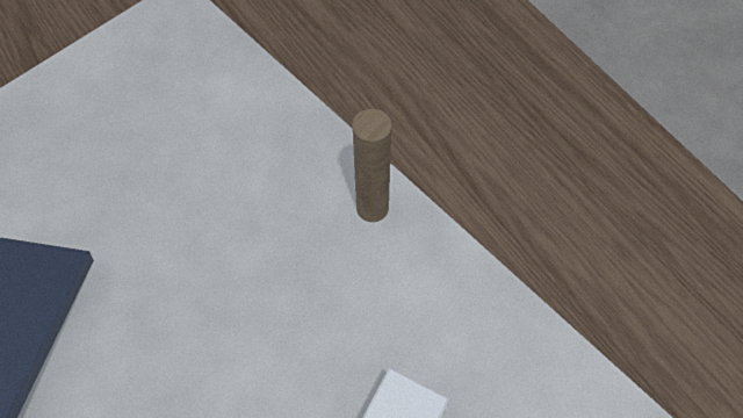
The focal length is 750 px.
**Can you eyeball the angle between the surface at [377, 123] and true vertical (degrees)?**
90

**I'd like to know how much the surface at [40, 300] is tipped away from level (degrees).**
11

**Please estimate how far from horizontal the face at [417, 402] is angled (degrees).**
0

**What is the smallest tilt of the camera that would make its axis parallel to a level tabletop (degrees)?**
62

